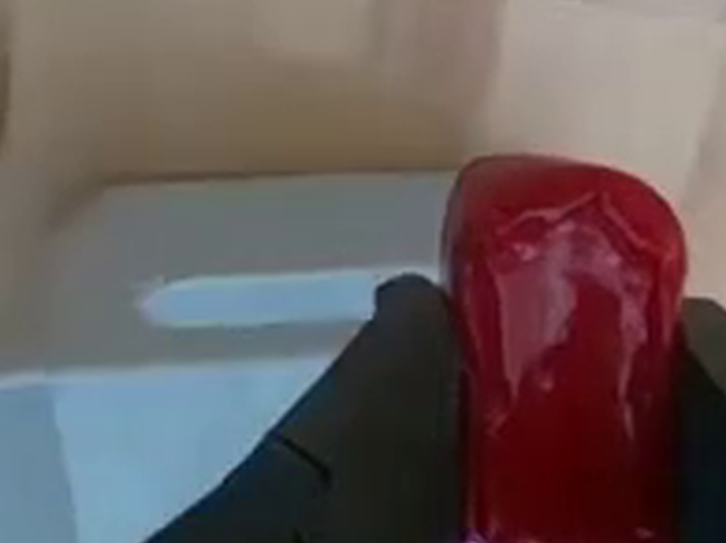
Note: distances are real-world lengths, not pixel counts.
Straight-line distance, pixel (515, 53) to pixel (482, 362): 15.8 centimetres.
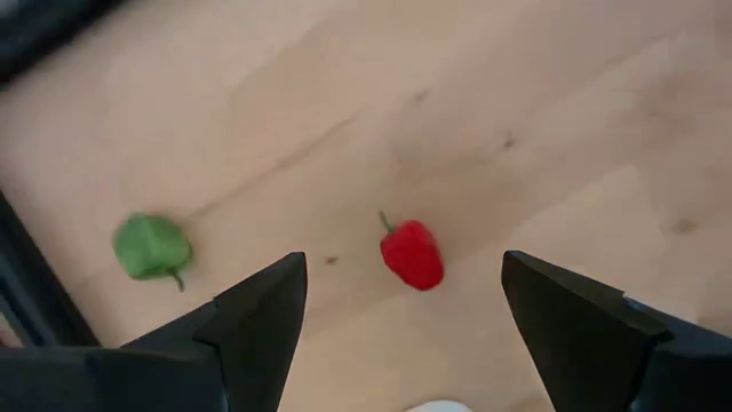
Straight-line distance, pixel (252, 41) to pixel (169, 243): 11.5 centimetres.
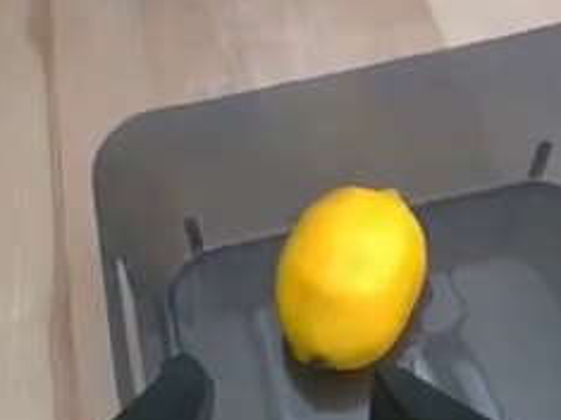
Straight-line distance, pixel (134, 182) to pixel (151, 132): 2.1 centimetres.
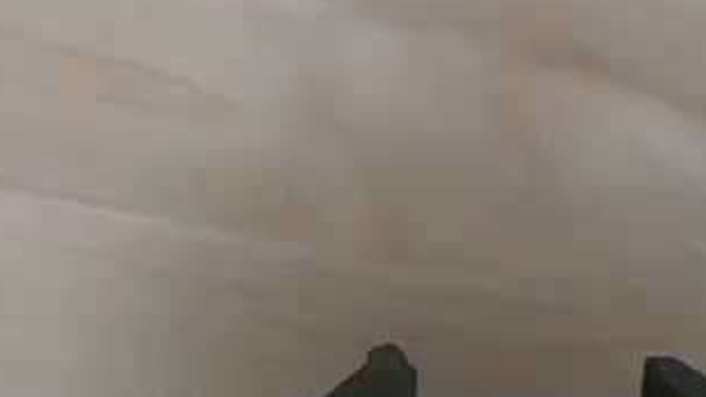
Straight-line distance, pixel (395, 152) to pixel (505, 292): 2.7 centimetres.
